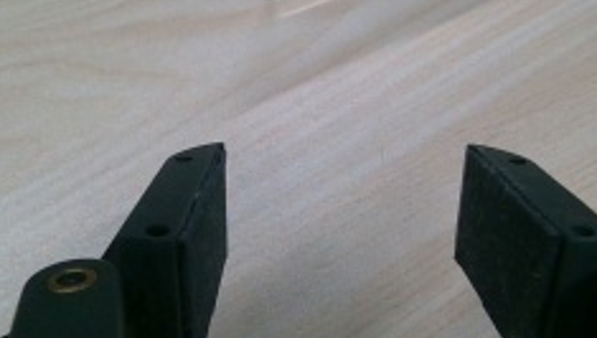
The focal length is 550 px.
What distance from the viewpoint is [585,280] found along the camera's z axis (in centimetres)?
7.1

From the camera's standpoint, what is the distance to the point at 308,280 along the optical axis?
13.0cm

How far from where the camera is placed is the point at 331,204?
141 millimetres

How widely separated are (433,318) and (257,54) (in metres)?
0.09

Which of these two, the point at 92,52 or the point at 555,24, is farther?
the point at 555,24

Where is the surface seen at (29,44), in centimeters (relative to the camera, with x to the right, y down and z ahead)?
(-7.5, -3.5, 15.7)

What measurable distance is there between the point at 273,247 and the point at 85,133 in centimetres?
5.8

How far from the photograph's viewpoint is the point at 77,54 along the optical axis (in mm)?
156

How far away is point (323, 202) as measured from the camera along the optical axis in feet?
0.46

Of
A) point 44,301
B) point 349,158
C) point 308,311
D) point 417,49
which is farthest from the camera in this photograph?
point 417,49

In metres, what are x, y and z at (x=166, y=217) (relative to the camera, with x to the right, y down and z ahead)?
(-0.019, 0.007, 0.078)

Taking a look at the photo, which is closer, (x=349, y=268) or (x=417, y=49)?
(x=349, y=268)

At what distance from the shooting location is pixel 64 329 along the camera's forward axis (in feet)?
0.20

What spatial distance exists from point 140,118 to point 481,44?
0.345 feet

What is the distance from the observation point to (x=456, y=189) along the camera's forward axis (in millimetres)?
146

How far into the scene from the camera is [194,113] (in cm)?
15.1

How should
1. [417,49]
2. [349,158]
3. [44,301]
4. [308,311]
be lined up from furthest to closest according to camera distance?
1. [417,49]
2. [349,158]
3. [308,311]
4. [44,301]

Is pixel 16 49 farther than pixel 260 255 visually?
Yes

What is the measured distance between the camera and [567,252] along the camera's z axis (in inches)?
2.75

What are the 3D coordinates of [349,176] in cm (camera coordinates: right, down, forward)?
(1.3, 0.2, 14.5)
